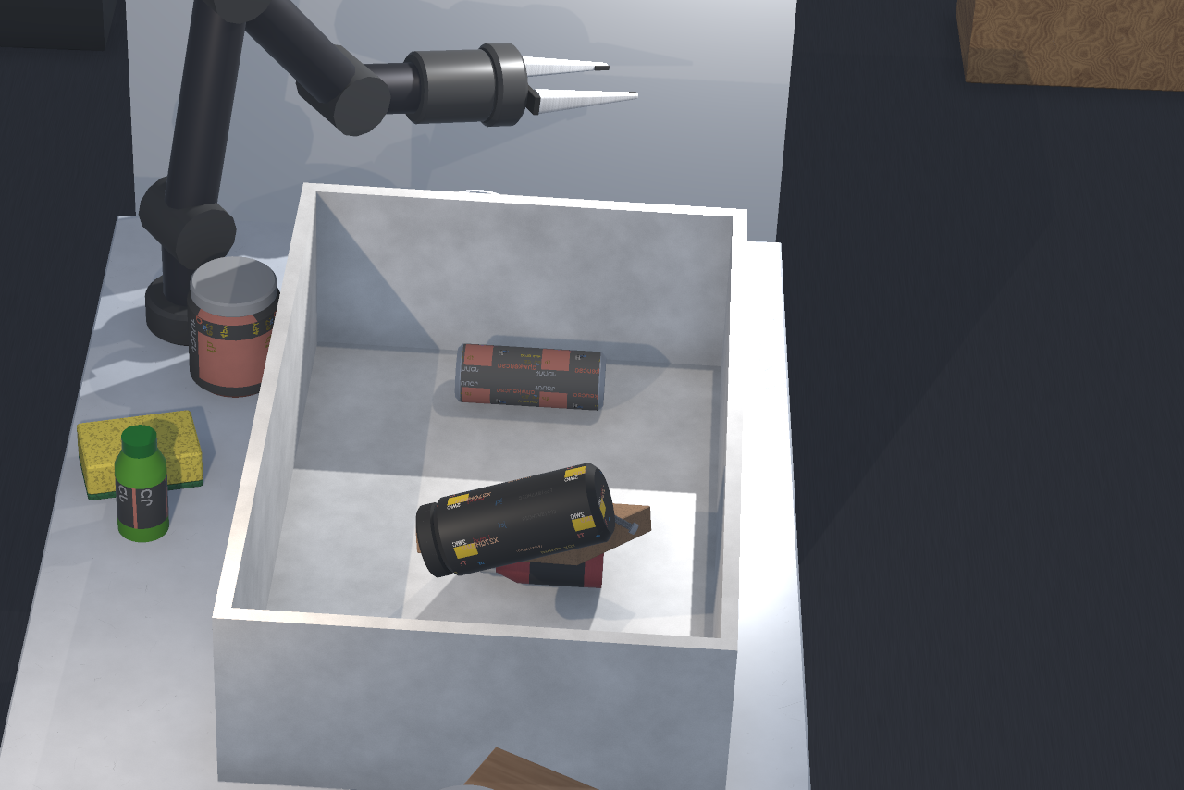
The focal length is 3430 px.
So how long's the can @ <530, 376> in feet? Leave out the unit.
0.4
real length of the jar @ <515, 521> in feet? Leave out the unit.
0.5
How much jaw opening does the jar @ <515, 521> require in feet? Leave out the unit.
0.2
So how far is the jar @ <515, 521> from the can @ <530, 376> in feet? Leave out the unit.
1.2
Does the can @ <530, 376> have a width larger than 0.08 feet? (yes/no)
yes
